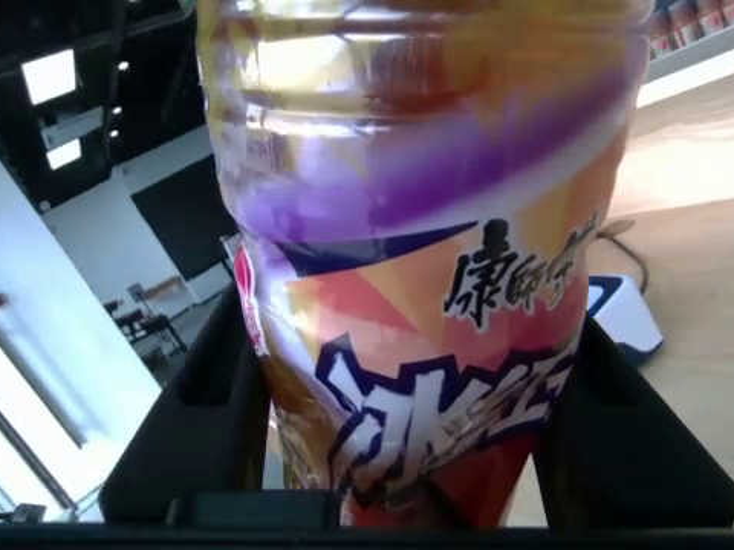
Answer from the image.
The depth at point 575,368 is 9.0 cm.
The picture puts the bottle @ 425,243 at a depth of 6.3 cm.
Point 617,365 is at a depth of 8.9 cm.
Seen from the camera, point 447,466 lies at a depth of 8.2 cm.
